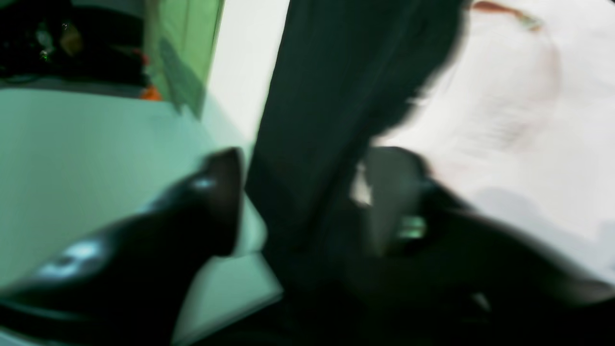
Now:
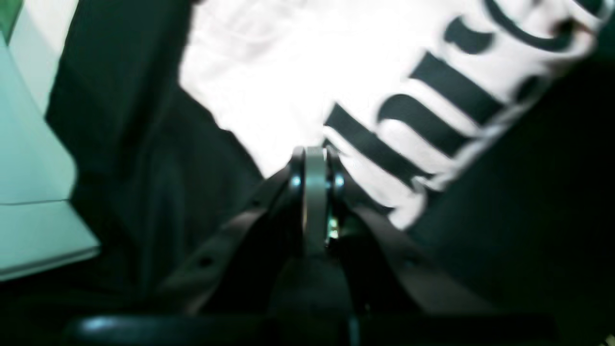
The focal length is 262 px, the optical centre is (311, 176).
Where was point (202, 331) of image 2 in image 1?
on the gripper
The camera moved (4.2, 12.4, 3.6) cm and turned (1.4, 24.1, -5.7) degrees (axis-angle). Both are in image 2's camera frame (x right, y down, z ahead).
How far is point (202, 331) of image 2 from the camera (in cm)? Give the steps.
Match in image 1: it moves with the camera, so can't triangulate
Depth ≈ 4.0 cm
